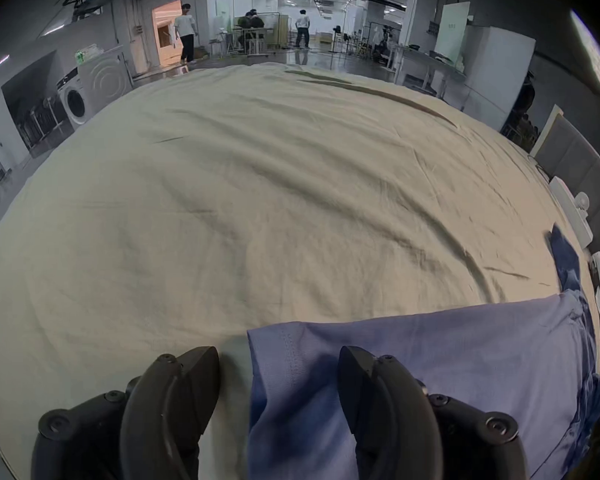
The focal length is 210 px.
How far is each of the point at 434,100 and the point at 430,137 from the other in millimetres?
468

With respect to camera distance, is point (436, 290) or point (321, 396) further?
point (436, 290)

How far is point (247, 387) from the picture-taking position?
9.2 cm

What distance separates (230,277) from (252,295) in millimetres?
18

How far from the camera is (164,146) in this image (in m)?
0.21

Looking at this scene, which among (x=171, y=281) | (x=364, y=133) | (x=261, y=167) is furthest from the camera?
(x=364, y=133)

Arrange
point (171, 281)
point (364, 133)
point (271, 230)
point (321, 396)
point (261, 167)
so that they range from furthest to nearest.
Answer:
point (364, 133) > point (261, 167) > point (271, 230) > point (171, 281) > point (321, 396)

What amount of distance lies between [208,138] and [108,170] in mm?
141

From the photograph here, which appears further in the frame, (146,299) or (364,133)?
(364,133)

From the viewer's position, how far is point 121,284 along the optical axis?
10.7cm

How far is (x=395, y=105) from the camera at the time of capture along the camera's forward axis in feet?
1.21

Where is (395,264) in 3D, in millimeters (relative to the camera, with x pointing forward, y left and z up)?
(133, -65, -16)

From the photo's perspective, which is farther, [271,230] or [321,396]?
[271,230]

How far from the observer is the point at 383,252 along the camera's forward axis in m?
0.14

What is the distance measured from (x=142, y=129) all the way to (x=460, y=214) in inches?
17.61

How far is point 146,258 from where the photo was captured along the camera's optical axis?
0.12m

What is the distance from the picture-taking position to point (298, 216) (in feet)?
0.49

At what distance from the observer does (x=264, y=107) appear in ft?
0.90

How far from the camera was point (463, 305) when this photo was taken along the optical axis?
0.386ft

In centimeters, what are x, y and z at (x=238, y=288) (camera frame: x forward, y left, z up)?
(11.5, 3.5, -2.8)

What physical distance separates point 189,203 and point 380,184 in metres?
0.17

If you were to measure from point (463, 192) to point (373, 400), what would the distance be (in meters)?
0.25

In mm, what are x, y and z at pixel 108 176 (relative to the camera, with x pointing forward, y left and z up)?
(177, 230, 85)
